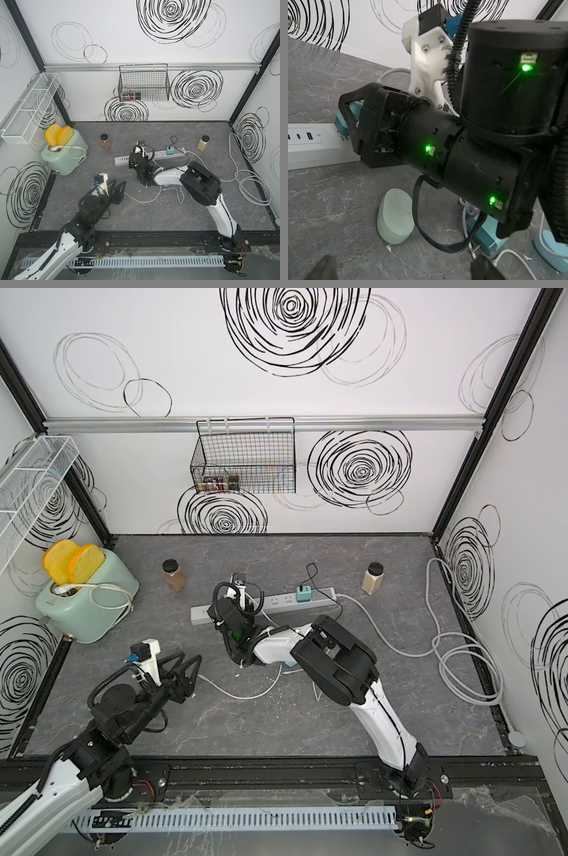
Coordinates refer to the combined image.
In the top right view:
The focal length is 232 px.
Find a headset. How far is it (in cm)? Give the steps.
Pixel: (396, 220)
Endpoints: (377, 218), (412, 214)
Size in the image = √((412 − 377)² + (218 − 214)²) = 35 px
Real size ≈ 4.0 cm
Depth = focal length × real size ÷ size in the image = 232 × 4.0 ÷ 35 = 26.5 cm
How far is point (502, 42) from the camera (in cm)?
11.5
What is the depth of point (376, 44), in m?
0.649
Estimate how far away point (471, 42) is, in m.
0.131
